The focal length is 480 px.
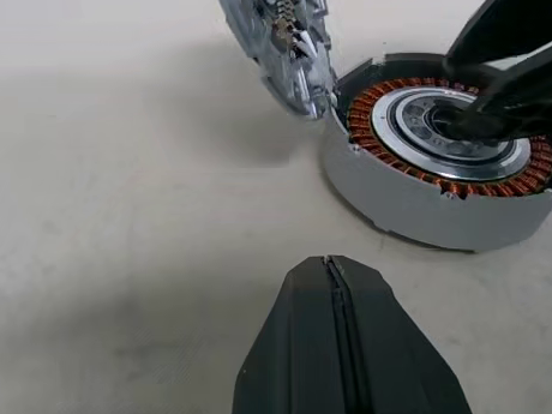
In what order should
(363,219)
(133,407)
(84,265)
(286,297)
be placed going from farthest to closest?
(363,219) > (84,265) > (133,407) > (286,297)

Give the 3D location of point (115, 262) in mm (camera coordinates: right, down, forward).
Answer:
(-49, 17, 144)

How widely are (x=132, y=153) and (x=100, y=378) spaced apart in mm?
90

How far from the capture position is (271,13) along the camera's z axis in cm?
14.5

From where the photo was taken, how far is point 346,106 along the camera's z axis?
7.03 inches

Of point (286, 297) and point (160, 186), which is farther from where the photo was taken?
point (160, 186)

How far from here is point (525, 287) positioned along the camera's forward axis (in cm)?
14.6

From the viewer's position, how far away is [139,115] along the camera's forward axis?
0.197 metres

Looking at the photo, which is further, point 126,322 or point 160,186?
point 160,186

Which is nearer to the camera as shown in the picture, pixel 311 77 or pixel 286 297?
pixel 286 297

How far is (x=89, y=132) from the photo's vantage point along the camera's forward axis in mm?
188

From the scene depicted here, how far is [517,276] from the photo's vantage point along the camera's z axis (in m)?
0.149

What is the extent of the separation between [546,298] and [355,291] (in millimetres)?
98

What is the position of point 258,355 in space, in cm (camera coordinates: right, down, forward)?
(-0.3, 2.3, 7.2)

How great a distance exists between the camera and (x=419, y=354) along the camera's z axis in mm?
67

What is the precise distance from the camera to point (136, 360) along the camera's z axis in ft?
0.401

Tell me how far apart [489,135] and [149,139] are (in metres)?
0.123

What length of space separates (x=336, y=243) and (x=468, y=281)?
1.71 inches

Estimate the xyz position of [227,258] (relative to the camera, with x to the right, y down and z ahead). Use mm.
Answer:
(-15, 16, 148)

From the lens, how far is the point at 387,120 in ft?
0.563

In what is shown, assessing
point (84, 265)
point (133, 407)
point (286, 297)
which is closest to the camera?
point (286, 297)

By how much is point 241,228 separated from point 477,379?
83mm

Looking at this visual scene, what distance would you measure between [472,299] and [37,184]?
0.149m
